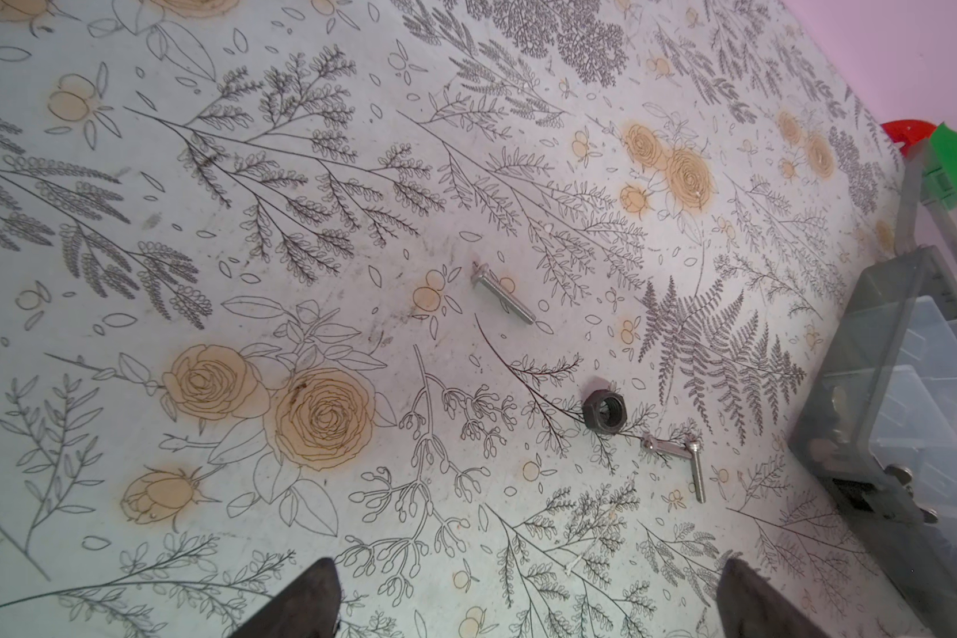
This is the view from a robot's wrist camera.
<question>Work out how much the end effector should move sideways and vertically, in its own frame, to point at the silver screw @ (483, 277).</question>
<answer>1.0 in to the left, then 1.3 in up</answer>
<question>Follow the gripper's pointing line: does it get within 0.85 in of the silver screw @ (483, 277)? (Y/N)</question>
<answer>N</answer>
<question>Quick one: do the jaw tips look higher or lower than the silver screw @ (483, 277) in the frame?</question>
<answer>lower</answer>
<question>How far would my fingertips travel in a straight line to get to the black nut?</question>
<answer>4.8 in</answer>
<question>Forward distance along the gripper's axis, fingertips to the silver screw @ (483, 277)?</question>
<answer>4.9 in</answer>
